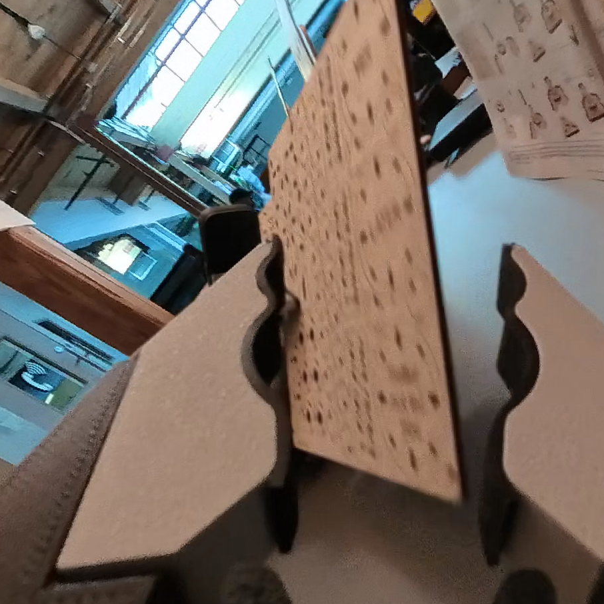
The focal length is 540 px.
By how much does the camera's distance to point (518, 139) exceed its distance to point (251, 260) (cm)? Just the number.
23.4

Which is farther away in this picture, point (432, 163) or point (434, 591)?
point (432, 163)

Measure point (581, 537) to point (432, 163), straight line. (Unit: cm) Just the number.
65.9

